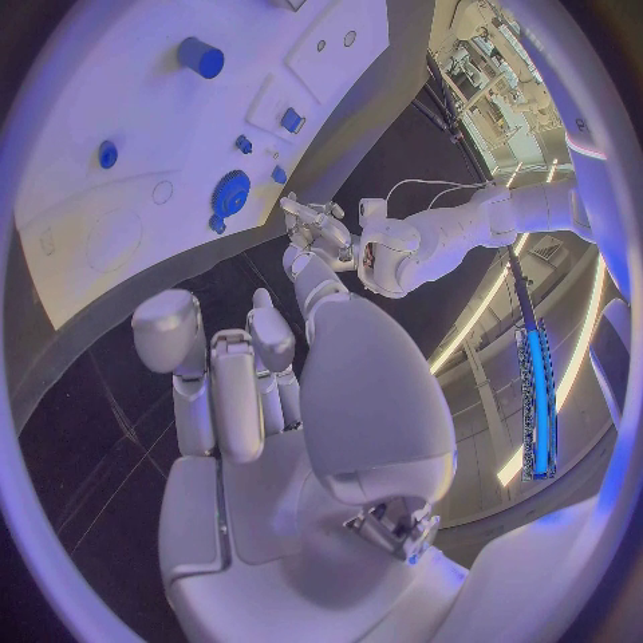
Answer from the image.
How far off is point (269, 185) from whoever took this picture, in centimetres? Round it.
30
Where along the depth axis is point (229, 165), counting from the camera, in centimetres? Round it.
18
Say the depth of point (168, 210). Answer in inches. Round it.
6
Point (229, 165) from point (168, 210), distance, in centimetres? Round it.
9
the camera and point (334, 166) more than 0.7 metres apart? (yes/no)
No
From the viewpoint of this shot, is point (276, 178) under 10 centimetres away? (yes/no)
No
